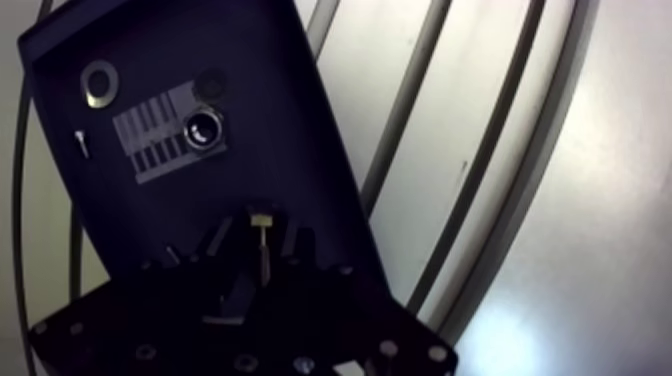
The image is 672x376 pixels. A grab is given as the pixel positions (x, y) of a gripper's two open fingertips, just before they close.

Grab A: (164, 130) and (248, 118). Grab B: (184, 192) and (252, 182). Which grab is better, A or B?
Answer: A

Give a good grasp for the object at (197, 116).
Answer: [[186, 88], [228, 172]]

